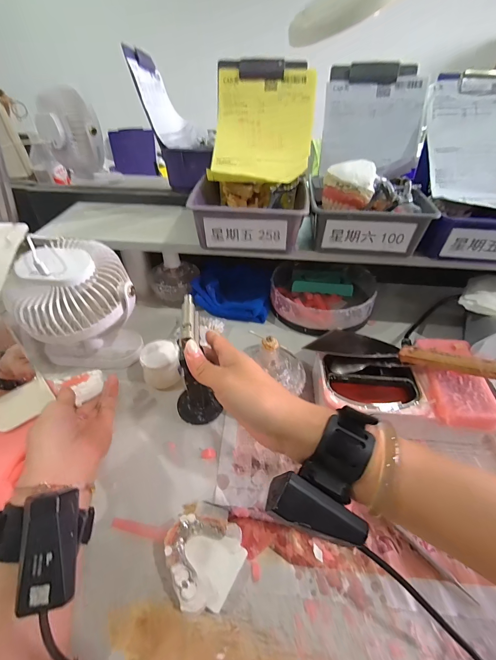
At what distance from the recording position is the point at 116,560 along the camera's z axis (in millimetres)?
277

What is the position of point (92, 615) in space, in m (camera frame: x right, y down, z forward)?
(-0.132, 0.242, 0.250)

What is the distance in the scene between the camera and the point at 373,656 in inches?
9.49

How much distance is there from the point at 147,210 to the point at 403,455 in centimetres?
58.8

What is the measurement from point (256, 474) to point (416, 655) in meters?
0.184

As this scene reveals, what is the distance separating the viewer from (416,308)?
0.594 m

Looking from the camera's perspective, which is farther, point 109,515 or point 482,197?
point 482,197

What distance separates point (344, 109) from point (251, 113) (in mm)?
148

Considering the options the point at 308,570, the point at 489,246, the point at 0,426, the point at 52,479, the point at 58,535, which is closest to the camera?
the point at 58,535

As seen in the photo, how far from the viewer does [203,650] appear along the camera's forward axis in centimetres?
23.8

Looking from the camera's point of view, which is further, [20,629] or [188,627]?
[188,627]

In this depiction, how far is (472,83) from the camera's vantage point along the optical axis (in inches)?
18.73

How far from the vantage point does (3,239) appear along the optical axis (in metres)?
0.413

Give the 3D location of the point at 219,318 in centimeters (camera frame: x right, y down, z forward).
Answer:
(-5.1, -2.0, 52.3)

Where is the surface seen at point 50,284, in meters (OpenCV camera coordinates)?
(-0.233, -0.053, 0.348)

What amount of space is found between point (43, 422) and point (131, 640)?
7.59 inches

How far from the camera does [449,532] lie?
0.212m

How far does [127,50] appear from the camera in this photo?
0.501 meters

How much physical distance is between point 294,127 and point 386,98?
5.72 inches

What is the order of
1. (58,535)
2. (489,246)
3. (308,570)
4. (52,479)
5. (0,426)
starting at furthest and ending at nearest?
(489,246) → (0,426) → (308,570) → (52,479) → (58,535)

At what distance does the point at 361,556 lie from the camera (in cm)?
28.8

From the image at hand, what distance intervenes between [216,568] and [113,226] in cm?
55.2

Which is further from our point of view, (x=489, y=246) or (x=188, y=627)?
(x=489, y=246)
